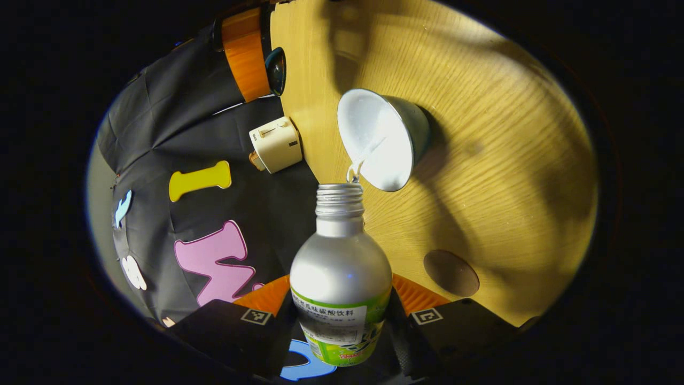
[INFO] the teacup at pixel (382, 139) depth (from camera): 114 millimeters
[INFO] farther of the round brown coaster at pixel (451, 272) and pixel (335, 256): the round brown coaster at pixel (451, 272)
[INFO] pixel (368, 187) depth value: 298 millimeters
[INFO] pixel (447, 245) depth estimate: 165 millimeters
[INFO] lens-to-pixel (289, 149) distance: 589 millimeters
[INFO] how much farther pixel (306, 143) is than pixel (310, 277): 461 millimeters
